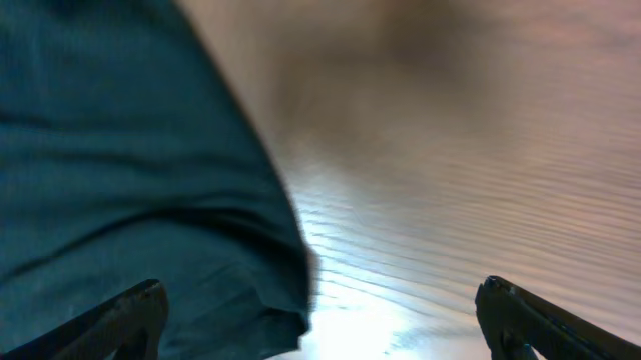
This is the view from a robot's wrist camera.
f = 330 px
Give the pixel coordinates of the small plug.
Not in view.

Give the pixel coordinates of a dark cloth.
(121, 190)

